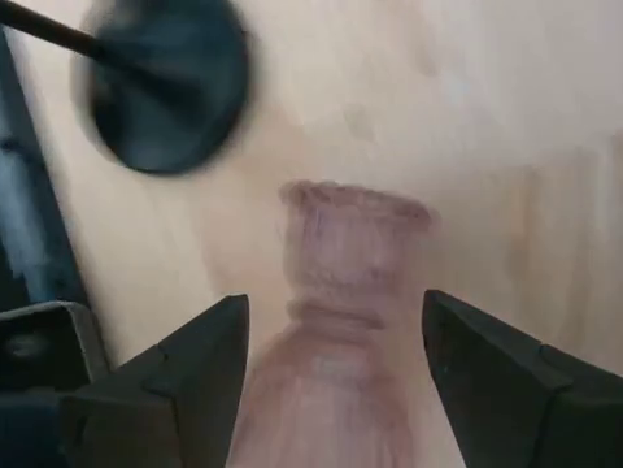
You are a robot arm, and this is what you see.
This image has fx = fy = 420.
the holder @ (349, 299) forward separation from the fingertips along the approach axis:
1.3 cm
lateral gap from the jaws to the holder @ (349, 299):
0.5 cm right
